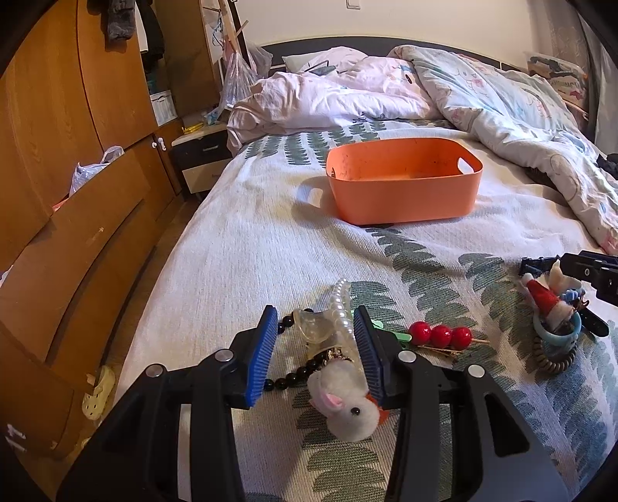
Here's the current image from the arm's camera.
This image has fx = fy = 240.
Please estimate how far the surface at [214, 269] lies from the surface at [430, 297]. Roughly 22.7 centimetres.
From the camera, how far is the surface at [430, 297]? The camera is 19.8 centimetres from the surface at [430, 297].
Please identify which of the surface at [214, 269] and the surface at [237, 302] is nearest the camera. That would be the surface at [237, 302].
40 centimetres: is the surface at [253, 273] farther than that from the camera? No.
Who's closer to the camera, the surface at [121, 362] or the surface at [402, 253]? The surface at [402, 253] is nearer the lens.
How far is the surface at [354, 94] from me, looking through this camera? Depth: 60.1 centimetres.
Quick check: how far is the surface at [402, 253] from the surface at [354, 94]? Around 60.8 centimetres, point to point.
